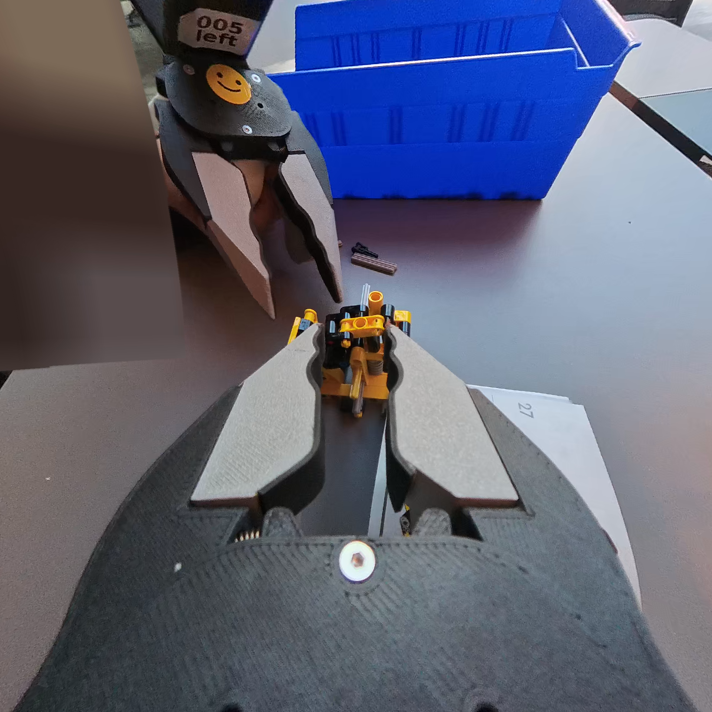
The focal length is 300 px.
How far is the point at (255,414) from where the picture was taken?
8.4 cm
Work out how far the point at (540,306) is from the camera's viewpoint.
20.9 cm
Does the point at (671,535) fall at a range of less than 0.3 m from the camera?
yep
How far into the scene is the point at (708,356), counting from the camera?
17.6 cm
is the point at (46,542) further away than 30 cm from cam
nope
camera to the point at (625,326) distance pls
19.3 cm
